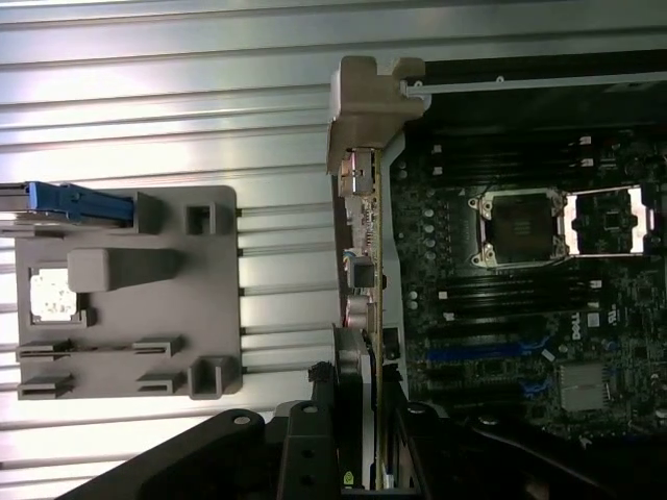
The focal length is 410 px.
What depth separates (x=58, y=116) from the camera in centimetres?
41.0

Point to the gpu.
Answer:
(365, 239)

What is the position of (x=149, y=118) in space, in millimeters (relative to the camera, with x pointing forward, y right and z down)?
(410, -184, -138)

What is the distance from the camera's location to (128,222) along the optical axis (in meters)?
0.367

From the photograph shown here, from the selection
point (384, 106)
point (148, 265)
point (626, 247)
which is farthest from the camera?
point (626, 247)

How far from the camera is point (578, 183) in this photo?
0.397 meters

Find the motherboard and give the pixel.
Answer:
[501,313]

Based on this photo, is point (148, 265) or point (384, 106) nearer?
point (384, 106)

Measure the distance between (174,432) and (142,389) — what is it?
6.2cm

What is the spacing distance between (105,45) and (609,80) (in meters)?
0.441

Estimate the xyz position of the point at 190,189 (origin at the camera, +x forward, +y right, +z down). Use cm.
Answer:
(40.7, -14.1, -6.6)

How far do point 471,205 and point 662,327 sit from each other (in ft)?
0.750

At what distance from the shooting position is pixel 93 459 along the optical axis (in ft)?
1.369

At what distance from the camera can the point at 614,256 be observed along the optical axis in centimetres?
40.0

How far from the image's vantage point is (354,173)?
5.69 inches

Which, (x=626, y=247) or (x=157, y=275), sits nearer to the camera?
(x=157, y=275)

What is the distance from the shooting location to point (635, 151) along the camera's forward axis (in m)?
0.399

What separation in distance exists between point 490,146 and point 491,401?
0.819 ft

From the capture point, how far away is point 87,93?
40.9cm
